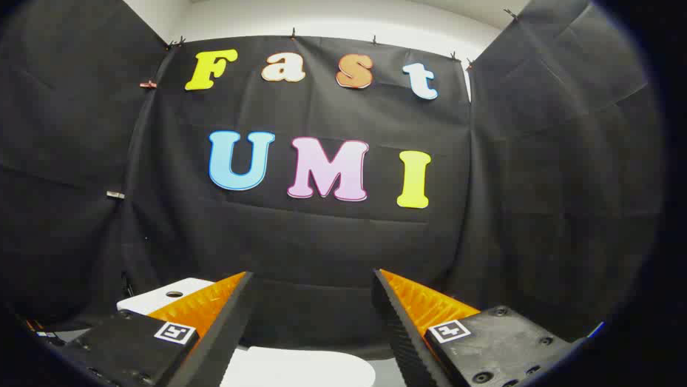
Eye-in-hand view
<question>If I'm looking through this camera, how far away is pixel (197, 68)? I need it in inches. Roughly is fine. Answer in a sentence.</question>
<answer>Pixel (197, 68) is at a depth of 46 in.</answer>
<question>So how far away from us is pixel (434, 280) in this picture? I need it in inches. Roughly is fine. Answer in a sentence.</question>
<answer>Pixel (434, 280) appears at a camera distance of 40 in.</answer>
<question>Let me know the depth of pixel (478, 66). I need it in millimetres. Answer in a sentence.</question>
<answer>Measured from the camera, pixel (478, 66) is 1115 mm away.</answer>
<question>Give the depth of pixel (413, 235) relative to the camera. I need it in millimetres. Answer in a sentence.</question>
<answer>The camera is separated from pixel (413, 235) by 1017 mm.</answer>
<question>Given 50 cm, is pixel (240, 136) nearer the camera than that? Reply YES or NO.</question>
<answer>NO.</answer>
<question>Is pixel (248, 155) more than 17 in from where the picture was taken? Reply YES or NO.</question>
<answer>YES.</answer>
